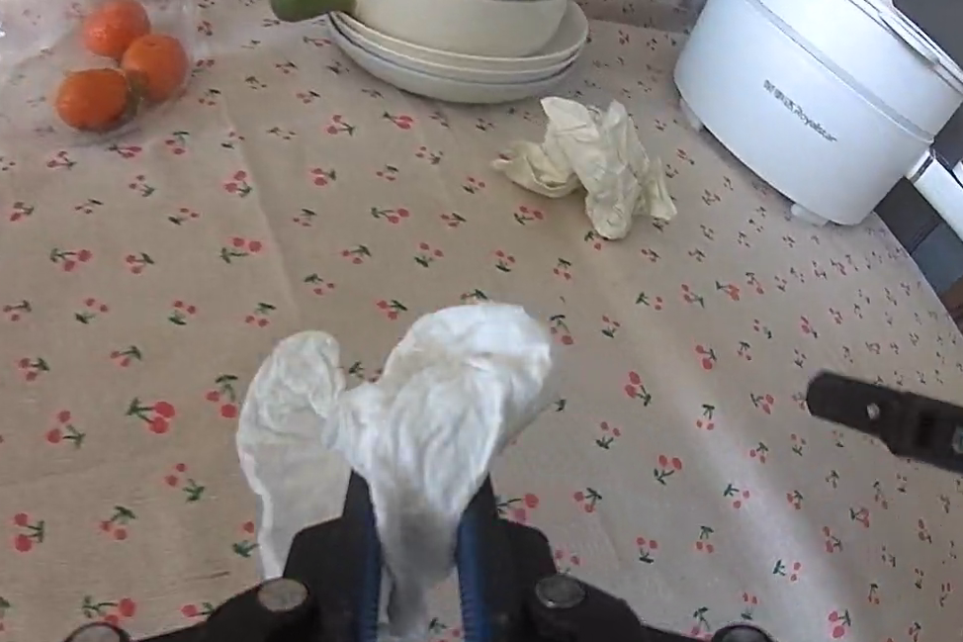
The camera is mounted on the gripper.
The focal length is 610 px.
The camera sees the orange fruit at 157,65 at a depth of 29 centimetres.
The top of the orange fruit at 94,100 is 3 centimetres above the tabletop.
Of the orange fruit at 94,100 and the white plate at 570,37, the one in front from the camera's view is the orange fruit.
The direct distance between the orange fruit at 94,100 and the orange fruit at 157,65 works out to 4 centimetres.
